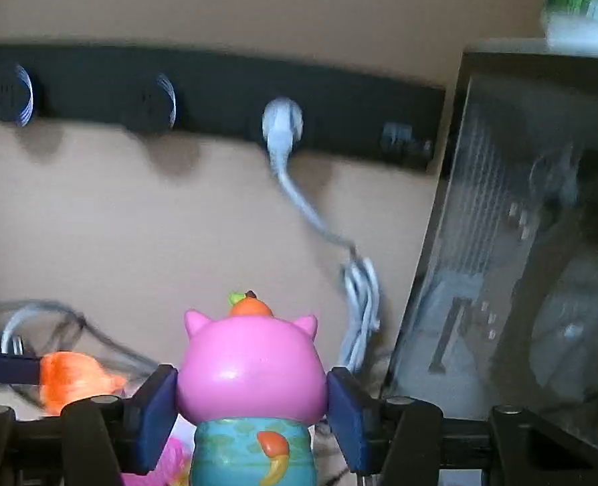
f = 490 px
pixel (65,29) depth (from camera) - 15.9 in
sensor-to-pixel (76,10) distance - 15.7 in
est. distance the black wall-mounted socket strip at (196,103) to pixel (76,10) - 5.9 in
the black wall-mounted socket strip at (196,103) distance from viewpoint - 16.7 in
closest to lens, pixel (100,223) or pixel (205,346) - pixel (205,346)
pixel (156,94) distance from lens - 16.2 in
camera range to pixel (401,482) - 2.6 in
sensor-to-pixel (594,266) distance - 8.4 in
